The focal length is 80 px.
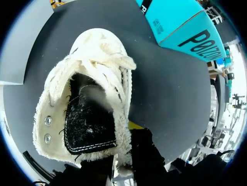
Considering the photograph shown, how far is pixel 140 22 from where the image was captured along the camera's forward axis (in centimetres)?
16.3

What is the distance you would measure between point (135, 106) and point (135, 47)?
0.12m

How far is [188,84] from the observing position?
0.619 feet

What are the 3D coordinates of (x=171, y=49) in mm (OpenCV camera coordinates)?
(136, -118, 179)

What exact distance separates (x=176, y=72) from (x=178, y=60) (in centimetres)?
4.4

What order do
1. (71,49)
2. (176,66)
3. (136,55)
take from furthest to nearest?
(176,66), (136,55), (71,49)

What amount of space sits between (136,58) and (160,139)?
7.76 inches

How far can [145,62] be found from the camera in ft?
0.52

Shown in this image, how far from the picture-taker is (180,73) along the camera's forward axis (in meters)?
0.18

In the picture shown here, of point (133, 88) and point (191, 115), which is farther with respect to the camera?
point (191, 115)

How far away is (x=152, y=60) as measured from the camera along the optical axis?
0.536ft

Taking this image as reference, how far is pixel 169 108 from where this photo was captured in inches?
6.67

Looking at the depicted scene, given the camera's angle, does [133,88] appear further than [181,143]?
No

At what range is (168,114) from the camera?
0.17m

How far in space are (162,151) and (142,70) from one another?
22.5 centimetres

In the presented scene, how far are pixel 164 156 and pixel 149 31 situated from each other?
1.186 feet

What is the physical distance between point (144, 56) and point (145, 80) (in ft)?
0.18

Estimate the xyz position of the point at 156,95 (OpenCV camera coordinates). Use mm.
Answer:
(71, 8, 163)

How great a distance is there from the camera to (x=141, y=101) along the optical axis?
15.5cm

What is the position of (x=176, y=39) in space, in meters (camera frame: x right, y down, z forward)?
(0.121, -0.118, 0.126)

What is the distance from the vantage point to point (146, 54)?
16.1 cm

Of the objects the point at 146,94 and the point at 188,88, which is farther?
the point at 188,88

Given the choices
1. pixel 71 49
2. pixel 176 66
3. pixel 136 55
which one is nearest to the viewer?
pixel 71 49
